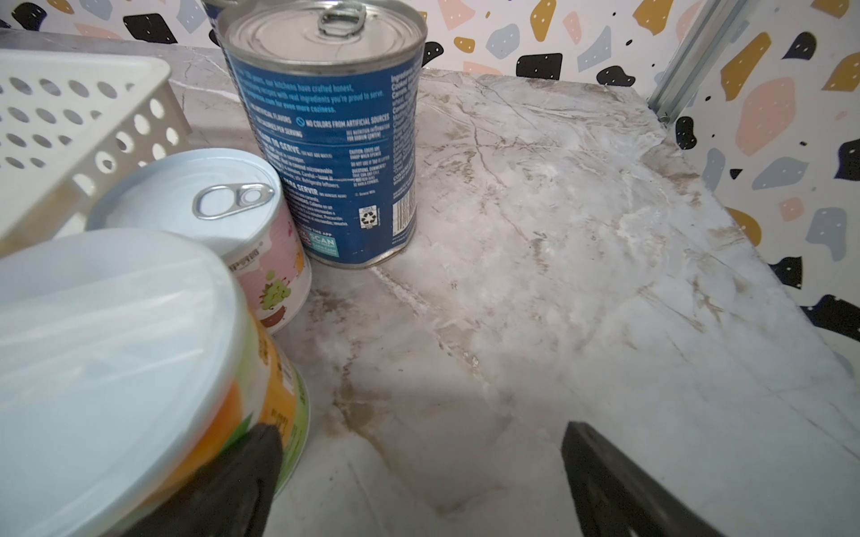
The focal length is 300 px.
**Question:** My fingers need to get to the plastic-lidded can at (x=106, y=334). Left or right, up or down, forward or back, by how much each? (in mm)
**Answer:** 75 millimetres to the left, 43 millimetres up and 6 millimetres back.

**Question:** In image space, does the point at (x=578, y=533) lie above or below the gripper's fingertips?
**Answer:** Below.

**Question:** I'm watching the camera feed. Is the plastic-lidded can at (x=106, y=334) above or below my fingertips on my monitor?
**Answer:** Above.

